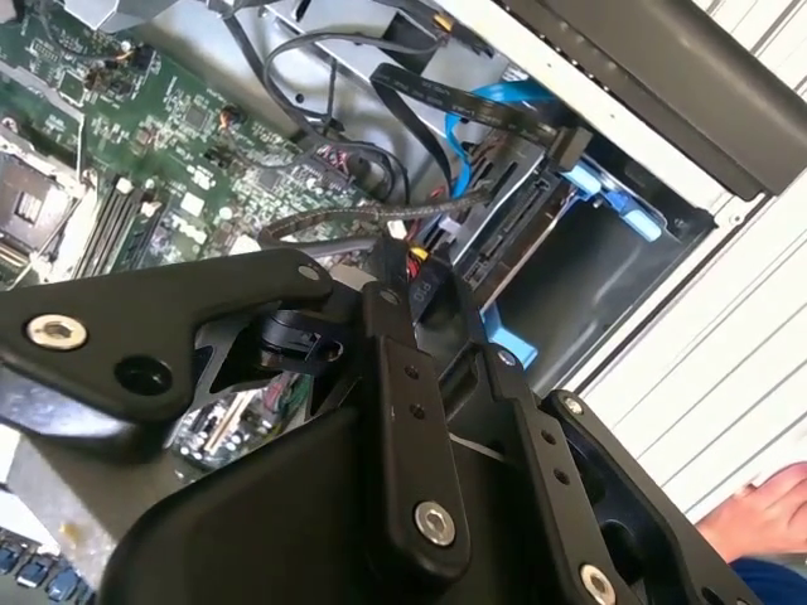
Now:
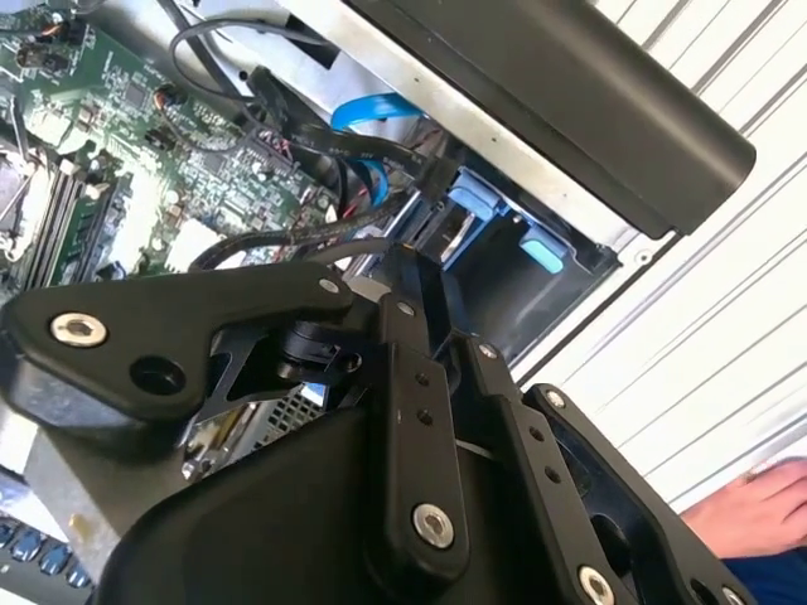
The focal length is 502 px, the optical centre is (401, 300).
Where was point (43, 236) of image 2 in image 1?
[85, 258]
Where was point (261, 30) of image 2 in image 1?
[358, 42]
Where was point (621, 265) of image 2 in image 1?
[716, 227]
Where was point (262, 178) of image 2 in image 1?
[318, 192]
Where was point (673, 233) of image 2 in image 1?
[763, 195]
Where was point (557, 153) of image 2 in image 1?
[666, 126]
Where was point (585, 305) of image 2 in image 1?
[683, 267]
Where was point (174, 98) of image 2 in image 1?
[238, 117]
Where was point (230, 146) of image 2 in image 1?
[286, 163]
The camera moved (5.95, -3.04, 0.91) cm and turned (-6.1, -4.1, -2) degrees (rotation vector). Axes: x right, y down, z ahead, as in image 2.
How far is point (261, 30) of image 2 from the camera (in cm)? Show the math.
Same point in image 1: (358, 42)
Lens distortion: small
Corrected for the turn = (358, 42) rotated by (6.1, 4.1, 2) degrees = (403, -30)
Parallax in x = 403 - 261 = 142 px
Pixels from centre = 403 - 401 = 2 px
Depth = (focal length × move right - pixels from centre × move ahead) / parallax = (502 × 5.95 - 2 × 0.91) / 142 = (2986.9 - 1.82) / 142 = 2985.08 / 142 = 21.0 cm
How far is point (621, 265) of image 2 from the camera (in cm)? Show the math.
Same point in image 1: (716, 227)
Lens distortion: small
Corrected for the turn = (716, 227) rotated by (6.1, 4.1, 2) degrees = (780, 179)
Parallax in x = 780 - 621 = 159 px
Pixels from centre = 780 - 401 = 379 px
Depth = (focal length × move right - pixels from centre × move ahead) / parallax = (502 × 5.95 - 379 × 0.91) / 159 = (2986.9 - 344.89) / 159 = 2642.01 / 159 = 16.6 cm
